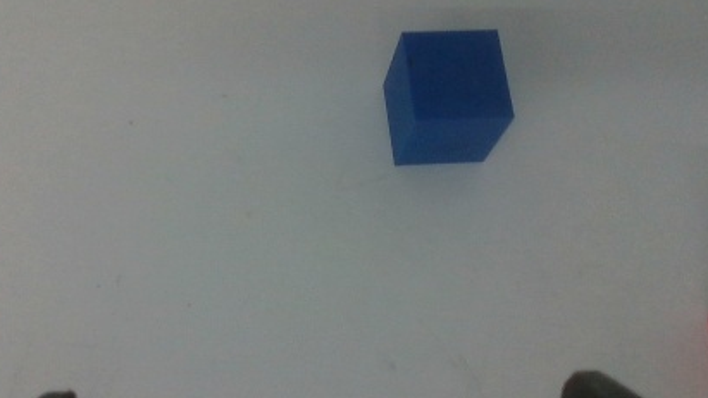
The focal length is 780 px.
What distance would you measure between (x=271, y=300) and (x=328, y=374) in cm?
4.6

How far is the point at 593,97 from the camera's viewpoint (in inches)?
18.19

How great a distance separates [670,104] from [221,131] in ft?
0.84

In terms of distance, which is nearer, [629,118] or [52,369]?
[52,369]

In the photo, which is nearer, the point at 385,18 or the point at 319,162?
the point at 319,162

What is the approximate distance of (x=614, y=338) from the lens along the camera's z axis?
400mm

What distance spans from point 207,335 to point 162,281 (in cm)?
3.6

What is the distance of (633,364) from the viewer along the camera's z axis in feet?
1.30

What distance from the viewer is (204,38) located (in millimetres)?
444

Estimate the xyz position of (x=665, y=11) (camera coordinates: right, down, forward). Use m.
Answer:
(0.188, -0.113, 0.495)

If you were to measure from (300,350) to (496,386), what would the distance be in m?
0.10

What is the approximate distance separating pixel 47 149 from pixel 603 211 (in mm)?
298

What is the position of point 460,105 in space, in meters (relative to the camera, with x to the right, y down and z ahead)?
(0.052, -0.045, 0.388)

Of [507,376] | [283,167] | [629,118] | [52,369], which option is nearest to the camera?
[52,369]

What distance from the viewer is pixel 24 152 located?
0.40 metres

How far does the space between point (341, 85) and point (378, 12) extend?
0.181ft

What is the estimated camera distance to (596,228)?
0.43 meters

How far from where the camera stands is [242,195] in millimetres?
408

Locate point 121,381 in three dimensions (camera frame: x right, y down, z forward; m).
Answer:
(-0.110, 0.086, 0.360)

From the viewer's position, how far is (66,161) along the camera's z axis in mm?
402

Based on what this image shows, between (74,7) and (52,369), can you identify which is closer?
(52,369)

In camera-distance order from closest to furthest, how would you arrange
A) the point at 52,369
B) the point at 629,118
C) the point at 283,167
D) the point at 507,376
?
the point at 52,369
the point at 507,376
the point at 283,167
the point at 629,118

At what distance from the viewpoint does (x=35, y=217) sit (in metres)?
0.39
